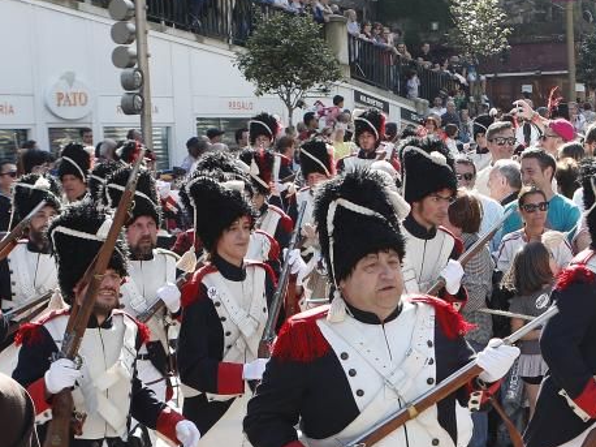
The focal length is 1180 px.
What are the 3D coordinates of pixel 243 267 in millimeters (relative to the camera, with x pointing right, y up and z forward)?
(-279, -231, 6213)

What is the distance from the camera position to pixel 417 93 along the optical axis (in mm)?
26788

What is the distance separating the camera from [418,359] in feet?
13.6

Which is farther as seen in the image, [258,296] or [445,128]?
[445,128]

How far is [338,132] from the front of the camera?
15419 mm

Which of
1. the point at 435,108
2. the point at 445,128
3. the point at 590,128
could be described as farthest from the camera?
the point at 435,108

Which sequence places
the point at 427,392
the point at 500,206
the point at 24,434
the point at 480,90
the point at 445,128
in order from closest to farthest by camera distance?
the point at 24,434
the point at 427,392
the point at 500,206
the point at 445,128
the point at 480,90

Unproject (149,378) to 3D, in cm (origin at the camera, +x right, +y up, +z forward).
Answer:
(-75, -78, 601)

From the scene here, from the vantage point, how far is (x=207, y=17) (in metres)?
21.4

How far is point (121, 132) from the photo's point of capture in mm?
19557

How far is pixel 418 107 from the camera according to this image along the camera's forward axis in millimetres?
26513

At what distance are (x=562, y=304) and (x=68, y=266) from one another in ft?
7.27

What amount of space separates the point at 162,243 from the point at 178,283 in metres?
3.97

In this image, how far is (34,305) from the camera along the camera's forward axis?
7175mm

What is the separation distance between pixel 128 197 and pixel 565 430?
7.13 ft

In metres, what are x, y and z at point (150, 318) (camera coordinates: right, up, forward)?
(-0.87, -0.56, 7.07)

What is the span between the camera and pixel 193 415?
585cm

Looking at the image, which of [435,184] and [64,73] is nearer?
[435,184]

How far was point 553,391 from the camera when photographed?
5261 millimetres

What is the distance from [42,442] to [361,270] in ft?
5.58

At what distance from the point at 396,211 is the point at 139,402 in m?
1.63

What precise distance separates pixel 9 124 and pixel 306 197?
927 cm

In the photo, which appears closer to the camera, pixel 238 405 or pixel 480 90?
pixel 238 405
